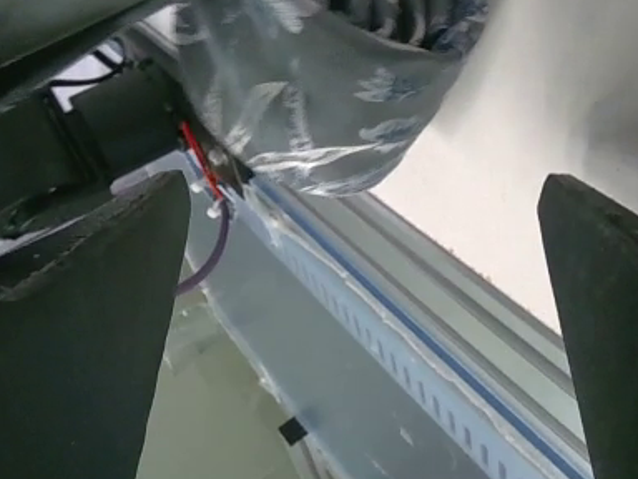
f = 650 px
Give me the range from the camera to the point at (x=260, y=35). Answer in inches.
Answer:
6.0 in.
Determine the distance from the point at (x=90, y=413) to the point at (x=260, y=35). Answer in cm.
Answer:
9.3 cm.
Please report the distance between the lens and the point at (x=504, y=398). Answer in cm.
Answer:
24.8 cm.
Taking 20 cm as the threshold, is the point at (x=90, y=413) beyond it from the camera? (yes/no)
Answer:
No.
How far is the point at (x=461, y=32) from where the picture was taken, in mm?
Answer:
152 mm.
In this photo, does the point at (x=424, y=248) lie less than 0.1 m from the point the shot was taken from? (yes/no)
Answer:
No.
